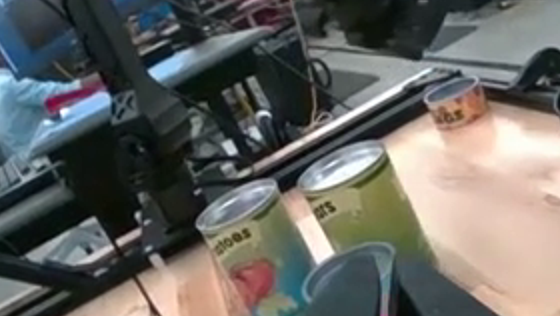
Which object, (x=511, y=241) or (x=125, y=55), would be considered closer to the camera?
(x=511, y=241)

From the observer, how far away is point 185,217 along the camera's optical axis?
77.4 cm

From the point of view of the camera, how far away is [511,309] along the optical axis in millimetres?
381

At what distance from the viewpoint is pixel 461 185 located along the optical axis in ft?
1.866

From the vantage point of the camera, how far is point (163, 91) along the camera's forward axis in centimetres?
74.2

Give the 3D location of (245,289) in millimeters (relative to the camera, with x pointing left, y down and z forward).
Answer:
(25, 97, 481)

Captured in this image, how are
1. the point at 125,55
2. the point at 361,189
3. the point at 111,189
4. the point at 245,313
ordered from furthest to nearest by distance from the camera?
the point at 111,189
the point at 125,55
the point at 245,313
the point at 361,189

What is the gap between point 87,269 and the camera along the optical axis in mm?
798

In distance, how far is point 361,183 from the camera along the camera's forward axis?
428 millimetres

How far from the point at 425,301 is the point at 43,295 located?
818 mm

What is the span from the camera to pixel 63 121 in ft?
3.848

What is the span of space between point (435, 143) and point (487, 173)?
133mm

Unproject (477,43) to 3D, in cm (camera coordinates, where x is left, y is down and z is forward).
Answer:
(-129.9, -75.4, 419.2)

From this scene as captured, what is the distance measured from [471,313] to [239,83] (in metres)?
1.193

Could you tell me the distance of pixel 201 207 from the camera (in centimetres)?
78.2

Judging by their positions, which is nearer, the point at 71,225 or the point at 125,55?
the point at 125,55

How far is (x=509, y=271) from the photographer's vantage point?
416 millimetres

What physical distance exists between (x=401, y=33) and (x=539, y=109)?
168 millimetres

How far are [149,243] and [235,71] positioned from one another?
1.733 ft

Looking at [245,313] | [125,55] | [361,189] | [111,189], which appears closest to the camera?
[361,189]

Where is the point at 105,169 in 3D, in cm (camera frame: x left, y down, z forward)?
(28.9, 1.9, 110.1)

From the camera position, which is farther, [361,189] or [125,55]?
[125,55]

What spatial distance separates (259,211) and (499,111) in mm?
353
